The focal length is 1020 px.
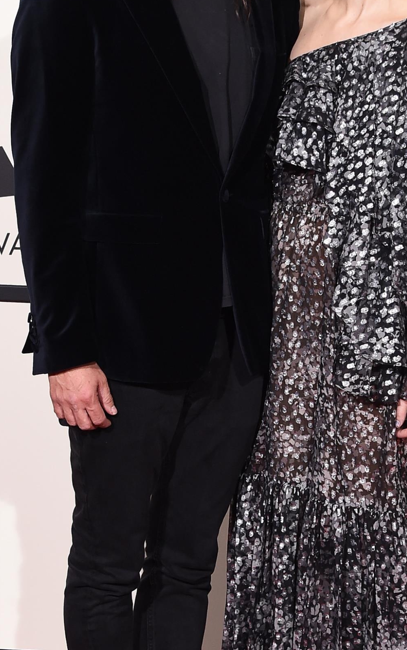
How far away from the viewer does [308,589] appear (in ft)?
6.40

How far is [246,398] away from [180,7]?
74cm

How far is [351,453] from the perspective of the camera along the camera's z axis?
6.23 feet

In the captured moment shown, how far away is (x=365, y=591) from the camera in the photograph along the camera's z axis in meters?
1.93

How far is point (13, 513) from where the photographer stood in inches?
96.1

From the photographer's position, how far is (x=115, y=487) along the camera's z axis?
6.25ft

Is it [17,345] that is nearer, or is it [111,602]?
[111,602]

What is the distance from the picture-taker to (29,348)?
186cm

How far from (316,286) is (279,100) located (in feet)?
1.20

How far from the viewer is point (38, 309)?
69.9 inches

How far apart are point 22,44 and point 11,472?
3.57ft

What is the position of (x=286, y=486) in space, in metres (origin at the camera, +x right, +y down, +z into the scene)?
(0.16, 0.31, 1.97)

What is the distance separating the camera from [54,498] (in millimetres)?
2429

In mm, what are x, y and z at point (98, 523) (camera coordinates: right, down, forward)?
(-195, 371, 1924)

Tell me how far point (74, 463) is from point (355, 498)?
529 millimetres

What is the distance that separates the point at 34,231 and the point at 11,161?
63cm

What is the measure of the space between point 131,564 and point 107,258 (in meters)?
0.60

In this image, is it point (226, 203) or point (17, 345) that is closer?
point (226, 203)

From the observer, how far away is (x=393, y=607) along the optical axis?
1.91m

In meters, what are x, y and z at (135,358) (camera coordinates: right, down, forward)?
(-0.12, 0.06, 1.81)

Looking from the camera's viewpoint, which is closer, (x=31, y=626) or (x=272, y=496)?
(x=272, y=496)
